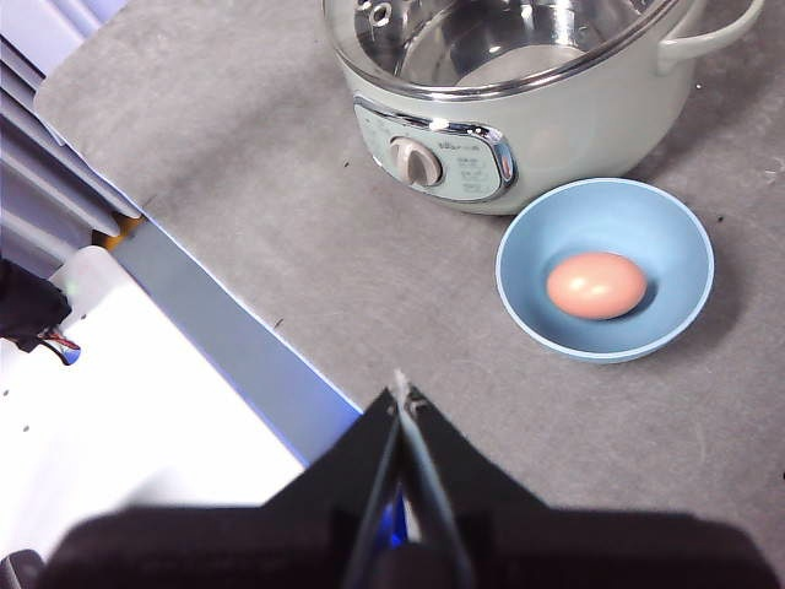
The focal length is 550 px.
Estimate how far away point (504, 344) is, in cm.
38.2
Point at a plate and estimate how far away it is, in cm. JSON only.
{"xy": [540, 239], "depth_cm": 37.5}
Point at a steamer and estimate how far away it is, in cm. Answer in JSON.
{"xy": [515, 129], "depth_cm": 32.2}
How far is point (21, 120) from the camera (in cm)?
135.4
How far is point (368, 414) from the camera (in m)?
0.112
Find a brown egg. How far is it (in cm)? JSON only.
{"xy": [597, 286], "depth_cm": 34.1}
